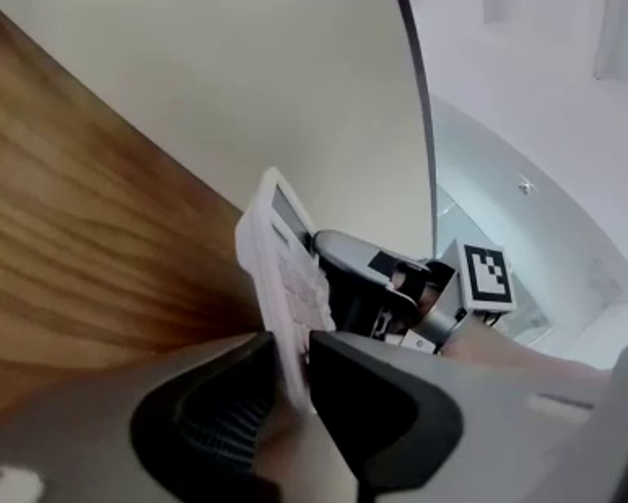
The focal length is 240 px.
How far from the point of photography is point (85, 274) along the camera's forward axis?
87mm

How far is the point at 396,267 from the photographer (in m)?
0.22

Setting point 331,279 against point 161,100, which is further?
point 331,279

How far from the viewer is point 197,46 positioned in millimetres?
133

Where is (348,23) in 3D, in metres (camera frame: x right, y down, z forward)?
(0.034, -0.192, 0.156)

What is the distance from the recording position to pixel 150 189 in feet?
0.50

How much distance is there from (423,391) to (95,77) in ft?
0.87

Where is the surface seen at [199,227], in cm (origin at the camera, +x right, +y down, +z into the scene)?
(-9.6, -1.9, 19.2)

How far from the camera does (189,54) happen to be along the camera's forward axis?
13.6 centimetres

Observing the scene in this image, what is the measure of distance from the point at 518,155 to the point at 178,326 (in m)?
2.40

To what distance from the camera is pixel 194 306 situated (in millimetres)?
146

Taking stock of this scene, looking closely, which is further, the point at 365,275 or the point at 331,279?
the point at 331,279

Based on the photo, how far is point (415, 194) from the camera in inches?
15.93

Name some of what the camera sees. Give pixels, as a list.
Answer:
- calculator [280, 266]

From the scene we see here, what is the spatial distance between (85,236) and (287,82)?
19.3 cm

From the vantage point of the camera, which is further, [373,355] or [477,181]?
[477,181]

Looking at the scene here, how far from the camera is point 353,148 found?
275 mm

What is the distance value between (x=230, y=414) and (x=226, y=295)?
4.32 inches
